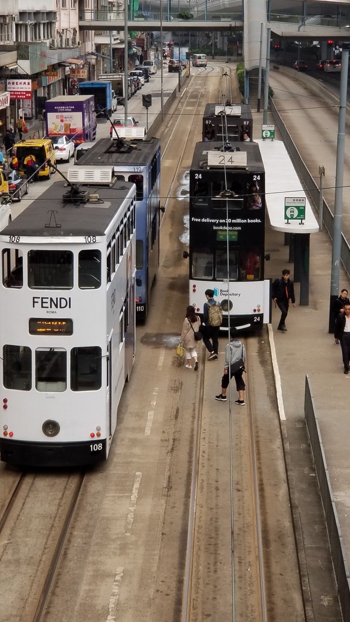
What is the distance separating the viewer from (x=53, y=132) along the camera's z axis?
187 feet

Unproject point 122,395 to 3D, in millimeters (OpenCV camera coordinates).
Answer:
(-953, 1517, 19812)

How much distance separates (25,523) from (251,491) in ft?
10.9

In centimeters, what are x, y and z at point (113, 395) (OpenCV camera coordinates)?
(-94, 128, 1665)

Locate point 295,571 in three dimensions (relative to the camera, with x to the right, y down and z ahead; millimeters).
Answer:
(1459, 3153, 13410)

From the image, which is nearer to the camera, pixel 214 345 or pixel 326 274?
pixel 214 345

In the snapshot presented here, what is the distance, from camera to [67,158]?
173 feet

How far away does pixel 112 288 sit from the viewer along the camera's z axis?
1630 cm

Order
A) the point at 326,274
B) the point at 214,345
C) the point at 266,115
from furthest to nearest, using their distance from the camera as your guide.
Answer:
the point at 266,115, the point at 326,274, the point at 214,345

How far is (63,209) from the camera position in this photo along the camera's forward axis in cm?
1700

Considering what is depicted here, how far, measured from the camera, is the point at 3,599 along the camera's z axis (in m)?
12.6

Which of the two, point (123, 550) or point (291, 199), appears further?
point (291, 199)

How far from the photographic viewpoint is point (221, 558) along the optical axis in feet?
45.1

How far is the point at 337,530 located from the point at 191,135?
177 ft

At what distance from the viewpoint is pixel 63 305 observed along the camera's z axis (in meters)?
15.1

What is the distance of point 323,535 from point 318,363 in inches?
317

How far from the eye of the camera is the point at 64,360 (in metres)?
15.4

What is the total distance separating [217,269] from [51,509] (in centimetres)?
920

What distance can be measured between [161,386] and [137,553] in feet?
23.7

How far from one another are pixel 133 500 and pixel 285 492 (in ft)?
7.30

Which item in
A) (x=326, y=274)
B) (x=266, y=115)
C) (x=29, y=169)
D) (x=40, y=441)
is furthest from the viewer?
(x=266, y=115)

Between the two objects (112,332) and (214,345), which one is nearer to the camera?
(112,332)

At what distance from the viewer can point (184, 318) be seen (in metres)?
26.1
